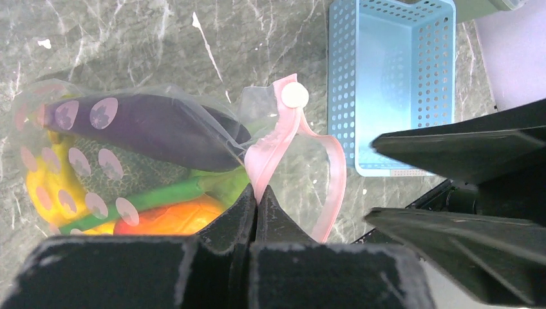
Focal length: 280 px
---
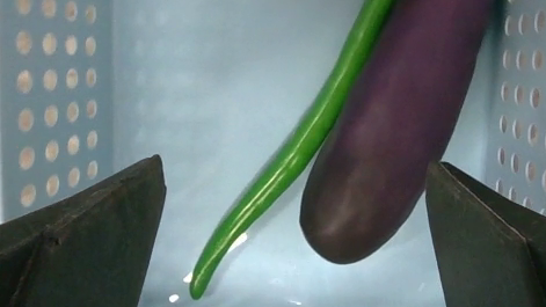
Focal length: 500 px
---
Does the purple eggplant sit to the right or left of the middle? right
